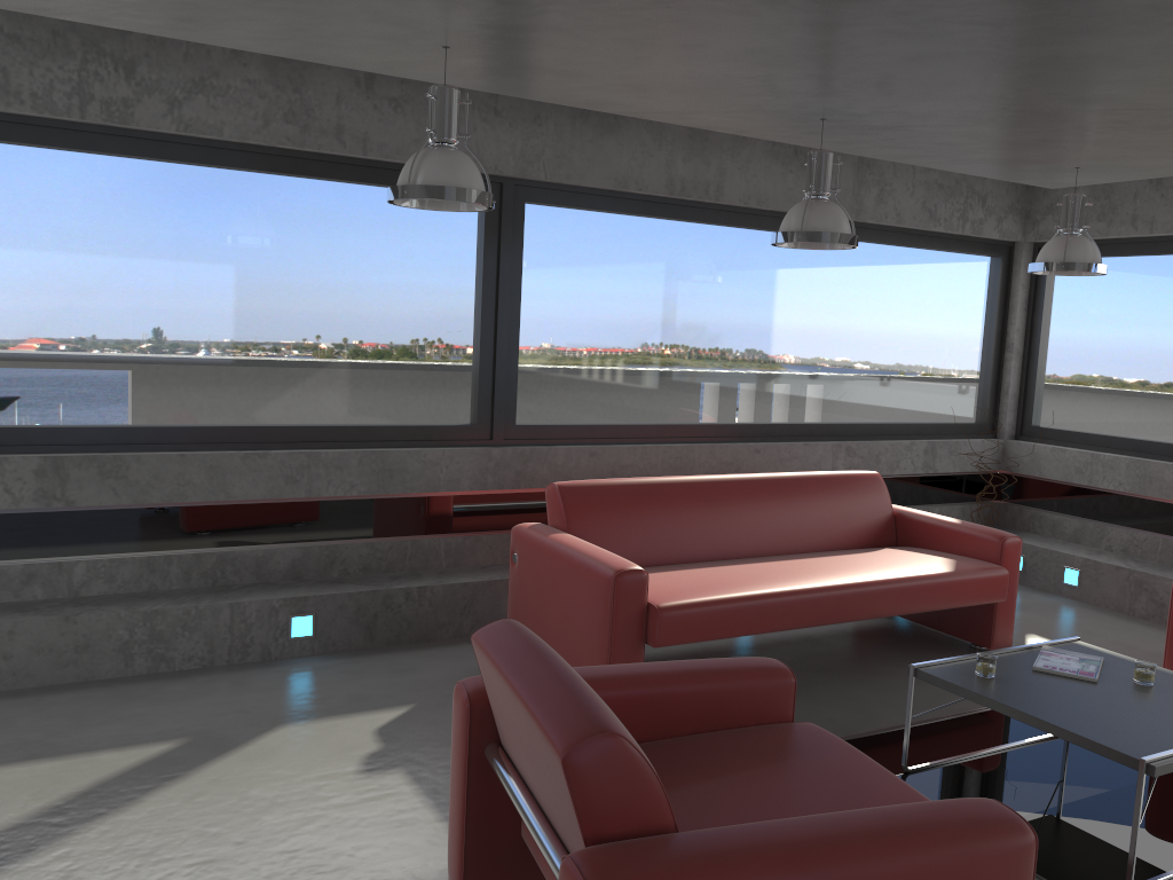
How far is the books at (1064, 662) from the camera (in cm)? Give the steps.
Opposite edges: (1037, 656), (1101, 669)
Physical size ≈ 25.9 cm
Size in the image = √((1101 - 1037)² + (669 - 656)²) = 65 px
Focal length ≈ 1020 px
Depth = focal length × physical size / size in the image = 1020 × 25.9 / 65 = 406.4 cm
